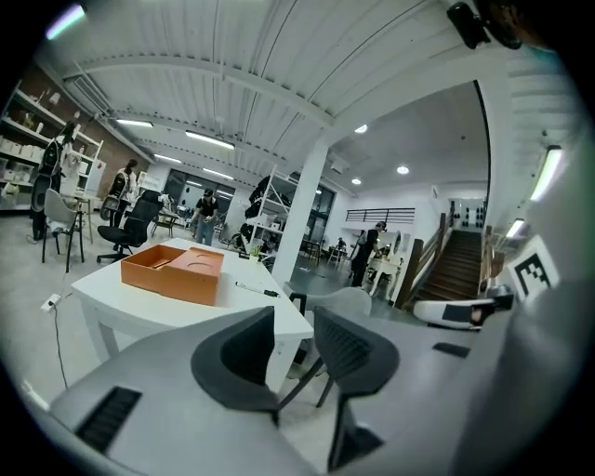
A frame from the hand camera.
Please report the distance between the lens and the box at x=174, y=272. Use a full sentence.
The range from the camera to the box at x=174, y=272 is 0.27 metres.
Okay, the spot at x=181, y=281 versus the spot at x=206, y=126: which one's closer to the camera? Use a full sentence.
Depth-wise, of the spot at x=181, y=281 and the spot at x=206, y=126, the nearer is the spot at x=181, y=281.
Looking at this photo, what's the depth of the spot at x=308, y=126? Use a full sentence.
The spot at x=308, y=126 lies at roughly 2.14 metres from the camera.
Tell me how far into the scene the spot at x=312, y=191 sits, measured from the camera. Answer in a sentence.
The distance between the camera and the spot at x=312, y=191 comes out to 2.15 metres.
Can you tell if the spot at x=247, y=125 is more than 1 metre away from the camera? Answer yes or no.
Yes
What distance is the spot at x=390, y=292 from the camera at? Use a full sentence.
Seen from the camera, the spot at x=390, y=292 lies at a depth of 2.60 metres.
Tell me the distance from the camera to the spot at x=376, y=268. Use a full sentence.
The camera sees the spot at x=376, y=268 at a depth of 2.90 metres.
